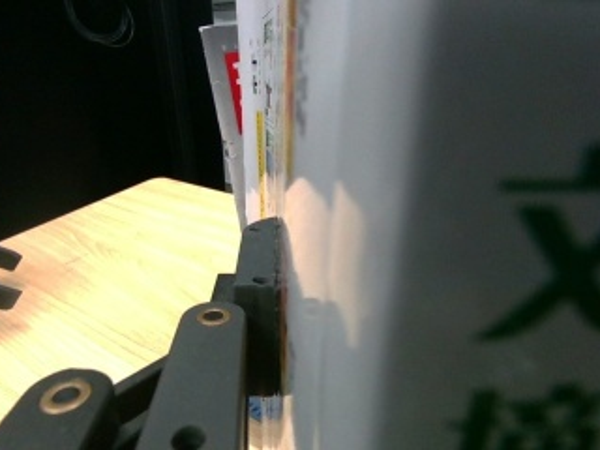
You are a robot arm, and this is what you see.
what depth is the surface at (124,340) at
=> 39.8 centimetres from the camera.
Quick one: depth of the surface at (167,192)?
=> Estimated at 73.5 centimetres.
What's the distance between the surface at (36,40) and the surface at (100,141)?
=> I get 42.8 centimetres.
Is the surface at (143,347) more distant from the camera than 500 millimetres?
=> No.
